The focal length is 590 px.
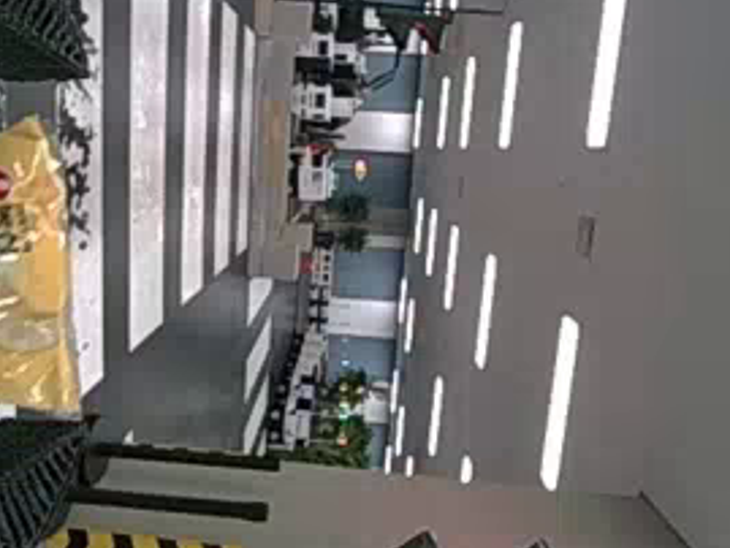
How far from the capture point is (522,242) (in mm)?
5441

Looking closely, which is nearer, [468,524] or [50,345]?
[50,345]

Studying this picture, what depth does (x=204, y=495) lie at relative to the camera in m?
2.752

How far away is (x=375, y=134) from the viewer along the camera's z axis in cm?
1328.0

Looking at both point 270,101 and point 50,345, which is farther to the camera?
point 270,101

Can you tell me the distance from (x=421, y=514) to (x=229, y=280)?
131.06 inches

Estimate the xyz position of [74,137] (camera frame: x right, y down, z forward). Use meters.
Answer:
(-1.174, -0.555, 2.251)

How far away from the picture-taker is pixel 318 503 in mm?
2772

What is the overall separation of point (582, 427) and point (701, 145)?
6.319 ft

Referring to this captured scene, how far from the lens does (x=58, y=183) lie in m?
0.350

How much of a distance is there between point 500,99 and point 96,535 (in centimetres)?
586.2

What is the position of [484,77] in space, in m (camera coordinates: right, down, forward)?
(1.467, -2.458, 7.396)

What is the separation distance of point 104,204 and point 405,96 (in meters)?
11.370

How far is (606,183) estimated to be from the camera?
3789 mm

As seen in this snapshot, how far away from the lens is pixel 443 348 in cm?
864.3

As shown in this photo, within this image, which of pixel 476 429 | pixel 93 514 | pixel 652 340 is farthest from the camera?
pixel 476 429

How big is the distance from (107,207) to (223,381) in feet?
10.821

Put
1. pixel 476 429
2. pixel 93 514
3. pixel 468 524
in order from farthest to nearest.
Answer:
pixel 476 429, pixel 468 524, pixel 93 514

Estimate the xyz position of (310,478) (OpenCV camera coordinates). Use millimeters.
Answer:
(-278, 1022, 2964)

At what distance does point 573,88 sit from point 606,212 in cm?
122.9

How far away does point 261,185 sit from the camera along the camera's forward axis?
668.4 centimetres

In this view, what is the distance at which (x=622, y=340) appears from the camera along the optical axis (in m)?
3.451

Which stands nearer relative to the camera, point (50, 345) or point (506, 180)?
point (50, 345)
